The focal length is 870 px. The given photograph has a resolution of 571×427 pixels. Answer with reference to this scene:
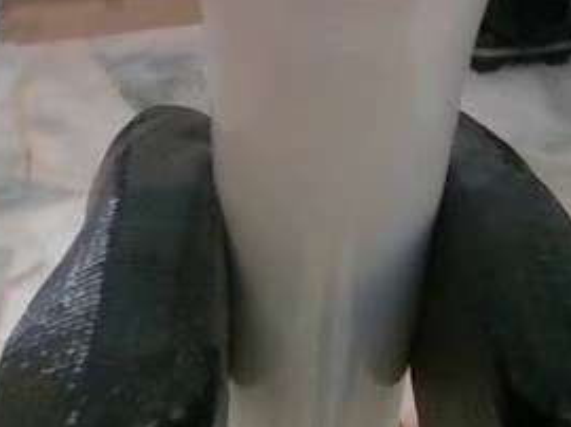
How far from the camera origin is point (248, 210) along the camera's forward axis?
0.243 feet

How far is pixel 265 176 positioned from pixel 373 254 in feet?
0.040

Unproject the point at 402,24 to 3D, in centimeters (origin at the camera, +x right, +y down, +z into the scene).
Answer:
(0.8, -1.3, 6.0)

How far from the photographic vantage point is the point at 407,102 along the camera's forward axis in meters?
0.065

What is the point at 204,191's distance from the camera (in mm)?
76

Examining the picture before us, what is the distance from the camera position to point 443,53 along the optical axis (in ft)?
0.208

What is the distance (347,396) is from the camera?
90mm

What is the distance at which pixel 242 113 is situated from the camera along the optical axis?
67 millimetres

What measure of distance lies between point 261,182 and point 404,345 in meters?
0.028

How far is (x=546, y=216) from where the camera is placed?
0.077 metres

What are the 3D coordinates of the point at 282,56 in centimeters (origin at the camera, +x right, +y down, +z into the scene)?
(0.0, -1.2, 6.2)

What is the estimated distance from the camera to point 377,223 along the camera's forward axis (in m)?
0.073

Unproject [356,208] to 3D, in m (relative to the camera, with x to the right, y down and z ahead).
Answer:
(0.006, -0.001, 0.071)

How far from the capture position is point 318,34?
0.060 m
